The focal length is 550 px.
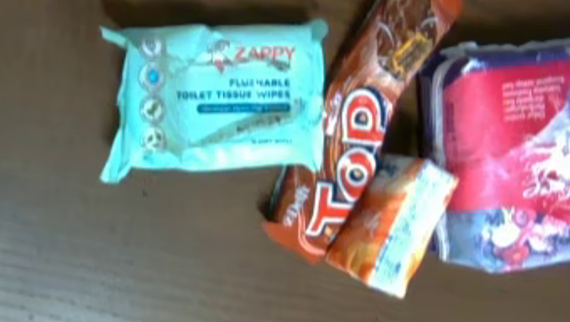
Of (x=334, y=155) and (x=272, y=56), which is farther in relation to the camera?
(x=334, y=155)

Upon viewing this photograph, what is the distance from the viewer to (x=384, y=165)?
32.1cm

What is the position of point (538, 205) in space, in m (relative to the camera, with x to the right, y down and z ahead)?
(0.134, 0.025, 0.318)

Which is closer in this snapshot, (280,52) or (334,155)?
(280,52)

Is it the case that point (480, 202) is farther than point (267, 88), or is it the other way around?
point (480, 202)

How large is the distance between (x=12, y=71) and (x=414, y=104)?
9.29 inches

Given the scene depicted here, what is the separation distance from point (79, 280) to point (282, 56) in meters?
0.165

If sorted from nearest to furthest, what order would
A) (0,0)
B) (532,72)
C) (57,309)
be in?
1. (0,0)
2. (57,309)
3. (532,72)

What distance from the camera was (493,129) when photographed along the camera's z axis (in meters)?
0.307

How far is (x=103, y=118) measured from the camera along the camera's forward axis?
0.285 metres

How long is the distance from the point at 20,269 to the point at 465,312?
0.953ft

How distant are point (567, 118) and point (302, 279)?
16.7cm

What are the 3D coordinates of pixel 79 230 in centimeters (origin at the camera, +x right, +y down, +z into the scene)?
(-11.4, 3.8, 28.6)

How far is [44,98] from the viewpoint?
0.273 meters

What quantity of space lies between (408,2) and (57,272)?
0.242m

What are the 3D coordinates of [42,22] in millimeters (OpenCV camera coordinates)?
(-125, -72, 269)

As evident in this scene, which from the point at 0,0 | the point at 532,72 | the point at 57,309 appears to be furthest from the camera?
the point at 532,72

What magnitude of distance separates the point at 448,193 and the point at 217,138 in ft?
0.417

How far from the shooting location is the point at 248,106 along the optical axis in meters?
0.284

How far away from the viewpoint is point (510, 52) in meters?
0.316

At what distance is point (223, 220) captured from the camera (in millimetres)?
317

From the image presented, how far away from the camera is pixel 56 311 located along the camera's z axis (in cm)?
28.5

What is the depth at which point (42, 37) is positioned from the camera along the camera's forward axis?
0.270 metres
